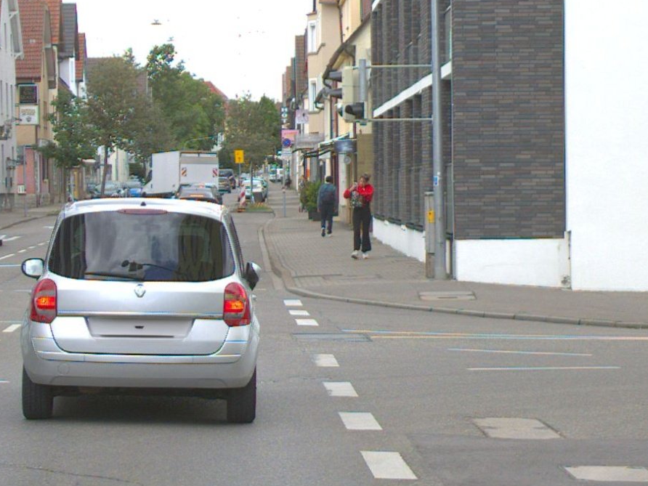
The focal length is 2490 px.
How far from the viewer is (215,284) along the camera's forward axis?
16.8m

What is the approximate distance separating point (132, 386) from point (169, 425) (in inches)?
43.6

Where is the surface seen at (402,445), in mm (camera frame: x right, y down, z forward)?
(509, 1306, 16164)

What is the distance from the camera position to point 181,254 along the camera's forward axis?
16.7 metres

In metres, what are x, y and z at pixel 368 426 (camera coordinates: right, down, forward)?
(0.32, 1.29, 17.58)

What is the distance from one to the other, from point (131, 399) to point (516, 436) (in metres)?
2.66

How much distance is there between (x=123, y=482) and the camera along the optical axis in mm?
13809

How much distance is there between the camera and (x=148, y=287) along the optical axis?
1660cm

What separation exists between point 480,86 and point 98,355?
77.1ft

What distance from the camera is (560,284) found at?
3936 cm

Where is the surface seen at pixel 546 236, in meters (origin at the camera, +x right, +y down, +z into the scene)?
(3.52, -0.10, 39.54)

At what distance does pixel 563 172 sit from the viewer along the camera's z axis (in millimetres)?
39554

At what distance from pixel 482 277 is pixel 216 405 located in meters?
22.3

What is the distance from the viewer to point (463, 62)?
140ft

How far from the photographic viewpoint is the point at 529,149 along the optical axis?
39495 millimetres

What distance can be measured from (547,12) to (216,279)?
23.4 meters

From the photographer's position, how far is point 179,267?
656 inches
